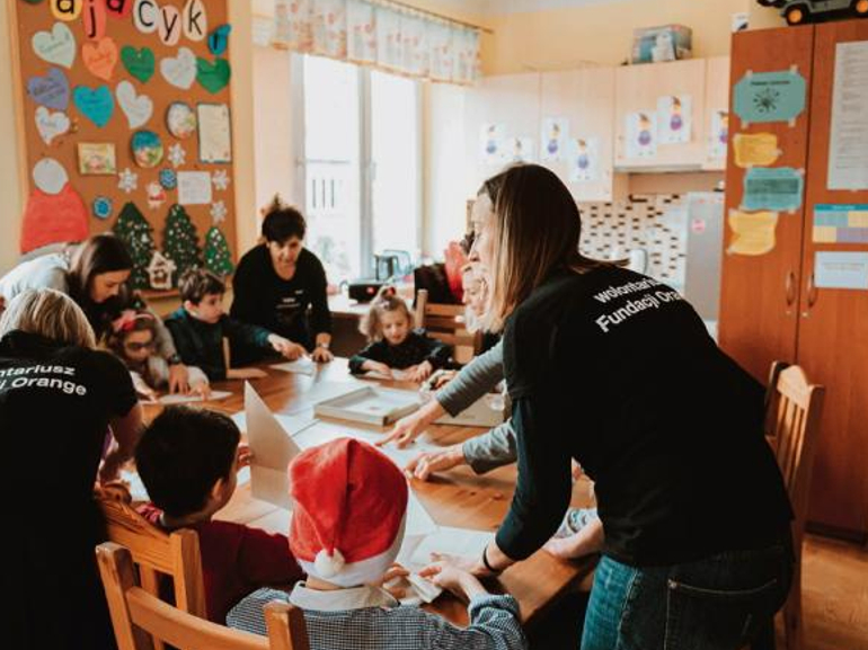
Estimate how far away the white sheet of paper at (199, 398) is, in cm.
272.9
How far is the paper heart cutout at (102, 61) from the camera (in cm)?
342.4
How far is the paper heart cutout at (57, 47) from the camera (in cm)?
327.7
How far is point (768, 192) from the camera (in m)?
3.305
